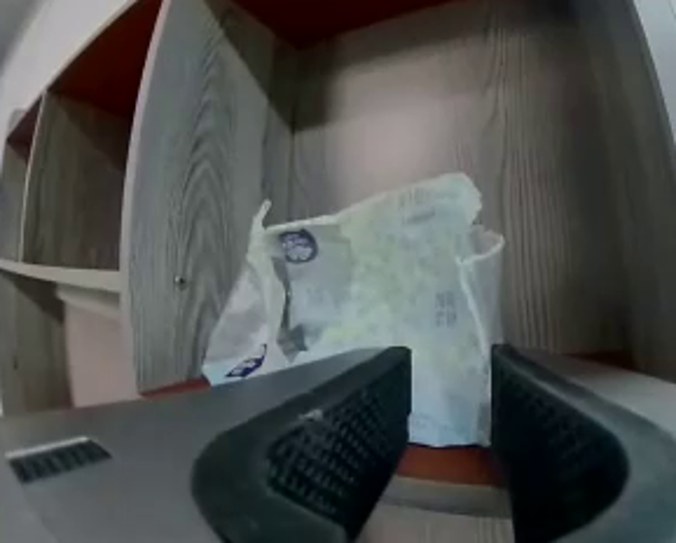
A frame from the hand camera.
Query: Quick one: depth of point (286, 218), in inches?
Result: 12.2 inches
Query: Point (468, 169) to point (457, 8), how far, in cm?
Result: 13.5 centimetres
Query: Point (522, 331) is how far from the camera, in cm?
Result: 20.6 centimetres
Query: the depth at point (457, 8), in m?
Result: 0.212 metres
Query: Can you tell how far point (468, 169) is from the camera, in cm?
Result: 21.8 centimetres
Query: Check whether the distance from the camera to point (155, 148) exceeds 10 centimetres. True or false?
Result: true
